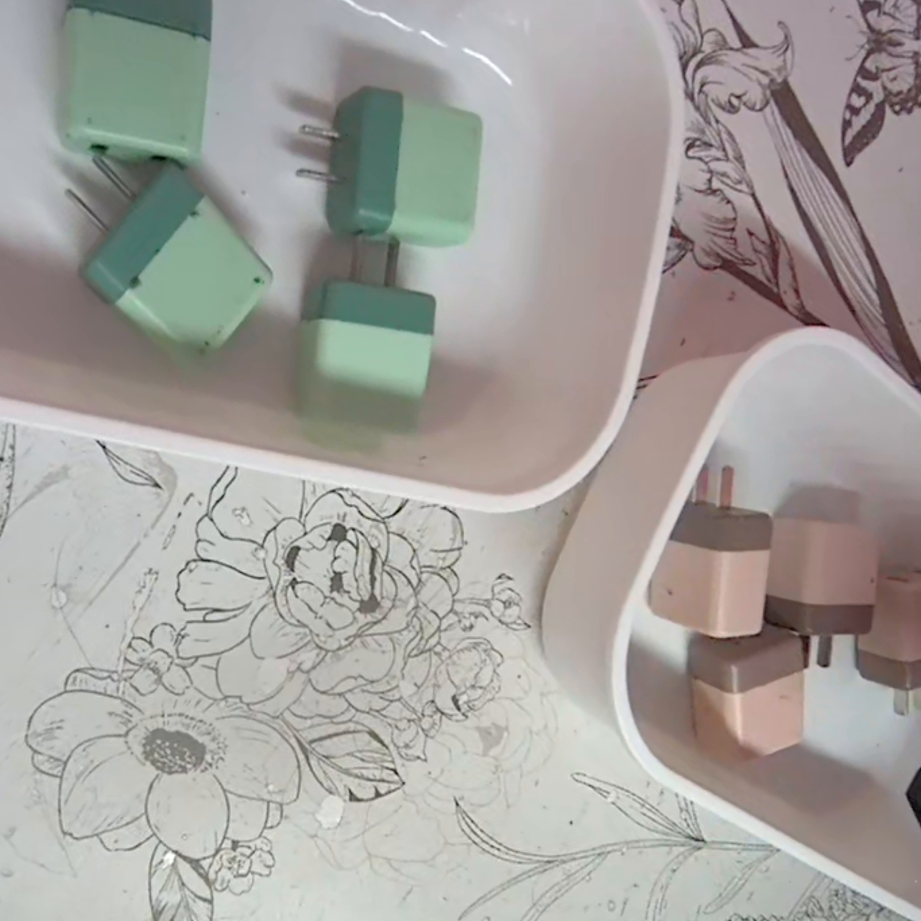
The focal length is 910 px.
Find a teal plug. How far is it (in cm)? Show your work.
Pixel: (402, 173)
Endpoints: (331, 158), (478, 177)
Apparent span = sqrt((478 - 331)^2 + (177 - 158)^2) = 148 px
Physical span: about 4.9 cm
Distance = focal length * physical span / apparent span = 910 * 4.9 / 148 = 30.1 cm
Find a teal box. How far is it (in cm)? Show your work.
Pixel: (132, 15)
Endpoints: (67, 55), (208, 63)
Apparent span = sqrt((208 - 67)^2 + (63 - 55)^2) = 141 px
Physical span: about 4.0 cm
Distance = focal length * physical span / apparent span = 910 * 4.0 / 141 = 25.8 cm
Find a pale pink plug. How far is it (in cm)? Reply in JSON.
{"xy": [914, 645], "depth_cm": 40.7}
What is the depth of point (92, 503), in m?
0.301
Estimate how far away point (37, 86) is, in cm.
27.8
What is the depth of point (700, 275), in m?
0.379
